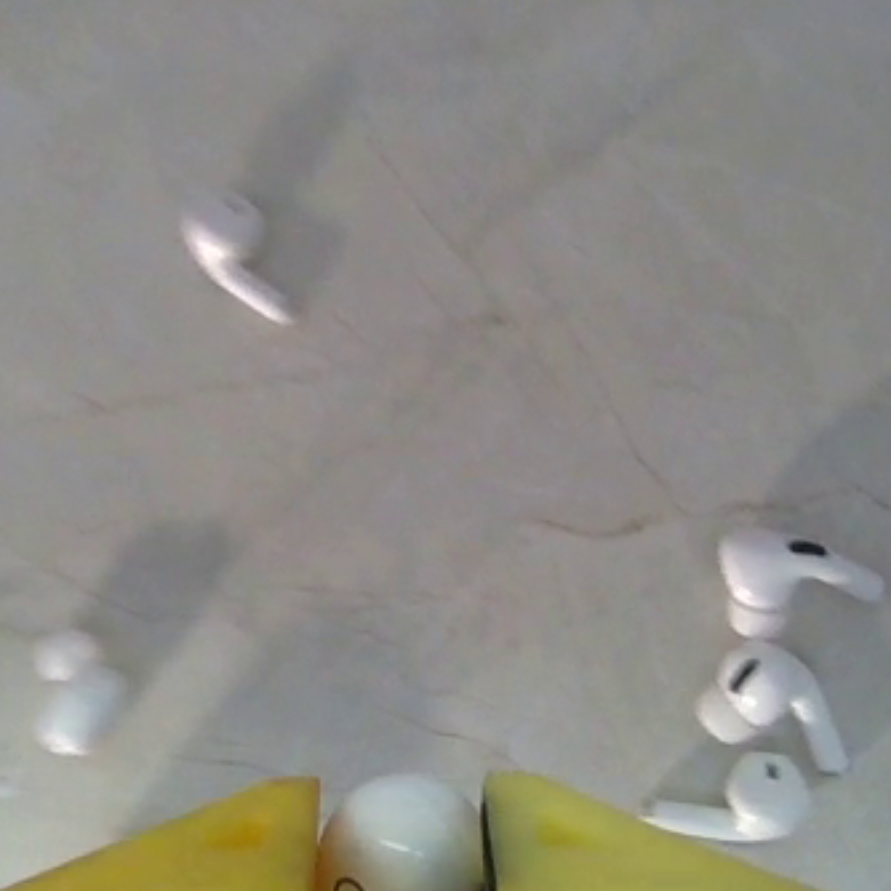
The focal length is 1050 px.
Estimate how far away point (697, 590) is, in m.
0.222
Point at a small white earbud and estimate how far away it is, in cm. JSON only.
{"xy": [222, 222], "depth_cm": 23.7}
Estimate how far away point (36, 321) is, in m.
0.253
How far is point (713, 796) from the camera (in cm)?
21.9
